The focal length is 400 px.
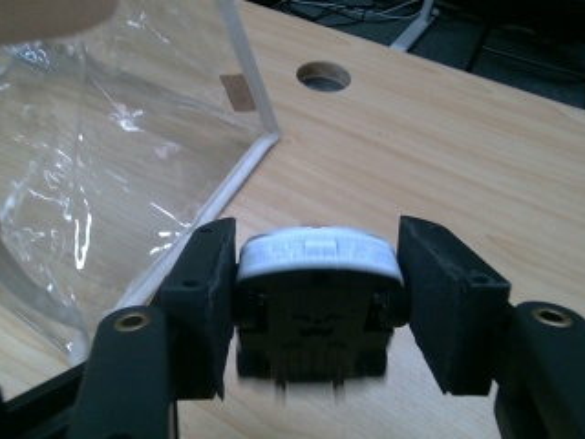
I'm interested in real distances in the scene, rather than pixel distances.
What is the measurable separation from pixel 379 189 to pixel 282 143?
0.263 ft

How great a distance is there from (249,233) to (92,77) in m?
0.208

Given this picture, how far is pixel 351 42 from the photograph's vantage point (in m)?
0.397

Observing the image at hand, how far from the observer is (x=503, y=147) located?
316 mm

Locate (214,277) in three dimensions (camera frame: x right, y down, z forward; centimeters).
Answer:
(-1.4, 1.1, 7.3)

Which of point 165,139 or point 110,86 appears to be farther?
point 110,86

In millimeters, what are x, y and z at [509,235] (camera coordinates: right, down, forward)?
(143, 10, 264)

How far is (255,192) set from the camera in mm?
268

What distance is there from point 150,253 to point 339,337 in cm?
16.9

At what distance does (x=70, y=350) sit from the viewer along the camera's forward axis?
0.195 meters

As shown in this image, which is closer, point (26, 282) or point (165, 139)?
point (26, 282)

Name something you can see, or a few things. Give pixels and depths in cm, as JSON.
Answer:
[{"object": "pouch", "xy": [79, 138], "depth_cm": 28.6}]

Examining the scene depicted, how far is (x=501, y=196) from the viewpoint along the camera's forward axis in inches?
11.19

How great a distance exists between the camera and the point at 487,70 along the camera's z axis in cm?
151.0

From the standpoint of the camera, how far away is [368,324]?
93 mm

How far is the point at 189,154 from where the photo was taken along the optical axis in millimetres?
284

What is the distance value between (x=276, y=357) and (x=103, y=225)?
0.188 m

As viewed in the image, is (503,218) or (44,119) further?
(44,119)
